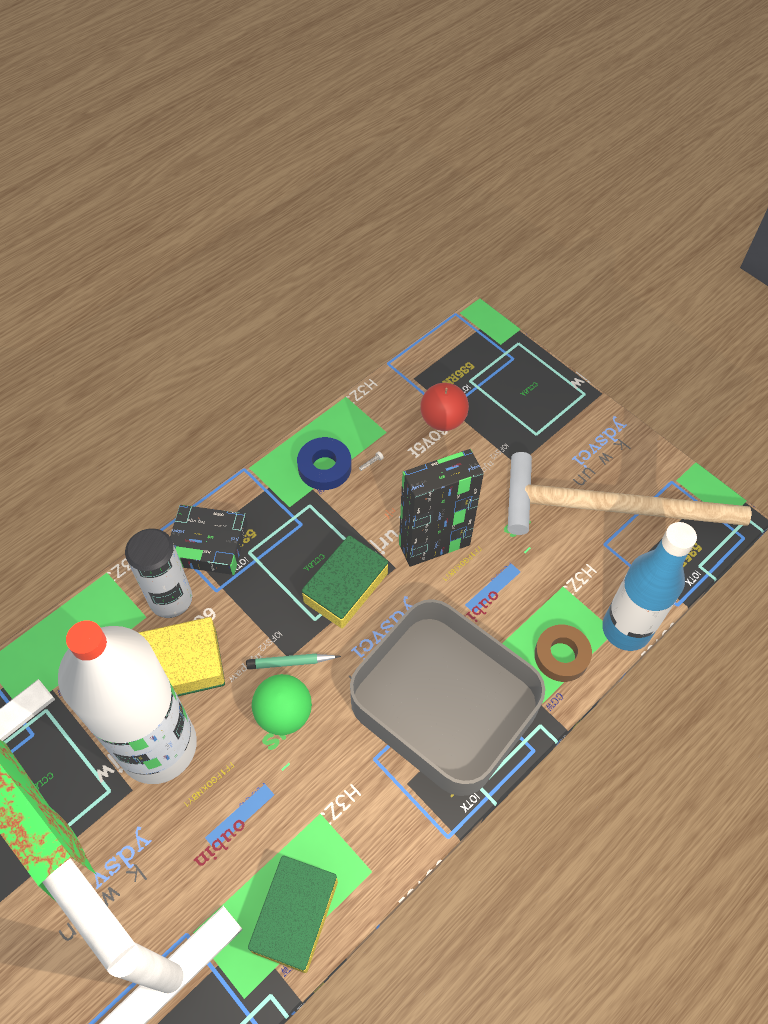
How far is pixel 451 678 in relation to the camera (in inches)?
43.15

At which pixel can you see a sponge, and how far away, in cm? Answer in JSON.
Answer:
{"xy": [293, 914], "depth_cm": 93.3}

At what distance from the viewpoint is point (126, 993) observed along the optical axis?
3.052 ft

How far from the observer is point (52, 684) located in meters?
1.090

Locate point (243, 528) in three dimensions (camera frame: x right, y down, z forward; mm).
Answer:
(-176, 21, 1179)

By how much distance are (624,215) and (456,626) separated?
1.901 metres

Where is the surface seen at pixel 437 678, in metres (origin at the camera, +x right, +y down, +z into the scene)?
(0.062, 0.194, 1.096)

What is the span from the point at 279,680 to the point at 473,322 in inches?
24.71

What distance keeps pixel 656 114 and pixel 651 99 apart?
7.1 centimetres

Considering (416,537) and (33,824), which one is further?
(416,537)

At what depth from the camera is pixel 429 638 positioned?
3.678 feet

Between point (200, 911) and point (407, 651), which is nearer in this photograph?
point (200, 911)

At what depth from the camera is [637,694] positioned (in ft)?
6.330

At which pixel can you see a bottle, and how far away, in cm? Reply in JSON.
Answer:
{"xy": [126, 701], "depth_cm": 83.3}

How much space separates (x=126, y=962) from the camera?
0.750 meters

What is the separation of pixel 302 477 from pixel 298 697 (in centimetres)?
32.1

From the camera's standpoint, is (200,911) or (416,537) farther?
(416,537)

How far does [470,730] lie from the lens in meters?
1.065

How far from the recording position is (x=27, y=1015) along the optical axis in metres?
0.920
